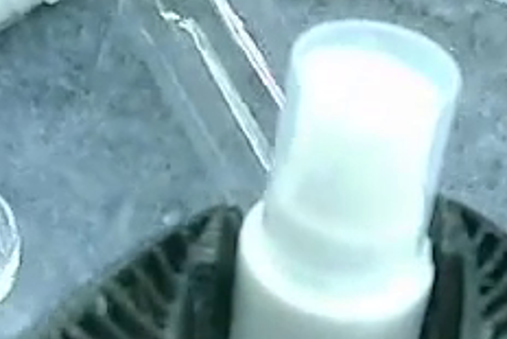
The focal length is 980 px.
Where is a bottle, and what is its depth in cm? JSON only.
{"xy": [195, 12], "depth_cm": 30.5}
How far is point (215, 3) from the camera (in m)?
0.306
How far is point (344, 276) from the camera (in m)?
0.114
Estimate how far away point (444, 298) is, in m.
0.118
